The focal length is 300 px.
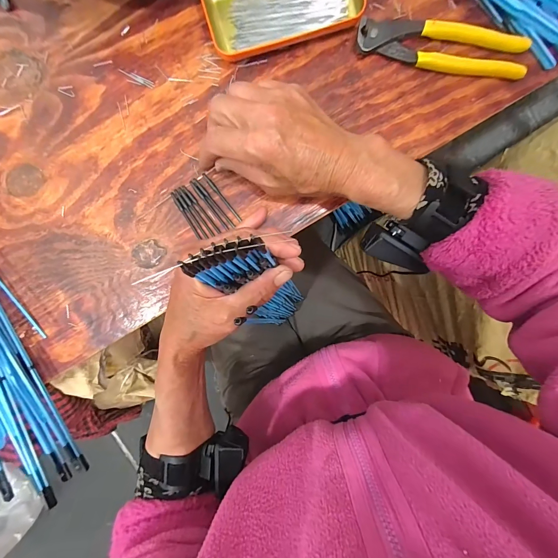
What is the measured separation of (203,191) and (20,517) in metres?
1.384

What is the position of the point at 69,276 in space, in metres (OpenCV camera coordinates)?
(-0.210, -0.003, 0.305)

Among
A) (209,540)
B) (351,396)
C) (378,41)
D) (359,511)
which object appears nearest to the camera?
(359,511)

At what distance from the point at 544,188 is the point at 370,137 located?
13.5cm

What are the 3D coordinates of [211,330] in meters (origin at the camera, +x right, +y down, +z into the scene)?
(-0.053, 0.041, 0.241)

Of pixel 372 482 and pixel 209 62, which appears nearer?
pixel 372 482

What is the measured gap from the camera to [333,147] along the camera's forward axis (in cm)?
24.8

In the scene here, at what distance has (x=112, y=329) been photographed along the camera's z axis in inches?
12.11

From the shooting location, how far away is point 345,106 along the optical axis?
30.3 cm

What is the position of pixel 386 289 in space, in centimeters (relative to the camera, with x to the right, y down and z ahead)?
(29.7, 2.9, 84.0)

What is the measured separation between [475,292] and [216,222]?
25.0 centimetres

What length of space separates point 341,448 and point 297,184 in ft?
0.718

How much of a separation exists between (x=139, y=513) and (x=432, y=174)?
404 mm

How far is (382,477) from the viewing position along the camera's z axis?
0.210 meters

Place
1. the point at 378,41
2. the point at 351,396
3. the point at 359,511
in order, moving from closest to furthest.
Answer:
the point at 359,511 → the point at 378,41 → the point at 351,396

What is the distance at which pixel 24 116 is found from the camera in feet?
0.975

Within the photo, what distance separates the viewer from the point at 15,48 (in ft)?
0.963

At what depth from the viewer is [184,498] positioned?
0.304m

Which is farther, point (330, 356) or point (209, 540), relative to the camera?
point (330, 356)

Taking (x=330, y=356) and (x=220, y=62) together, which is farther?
(x=330, y=356)

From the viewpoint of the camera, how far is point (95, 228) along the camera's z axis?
0.304 metres

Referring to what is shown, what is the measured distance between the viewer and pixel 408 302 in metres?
0.740

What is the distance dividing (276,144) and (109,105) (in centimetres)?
18.8
